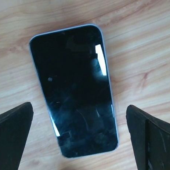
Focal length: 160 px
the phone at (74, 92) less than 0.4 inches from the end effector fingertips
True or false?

False

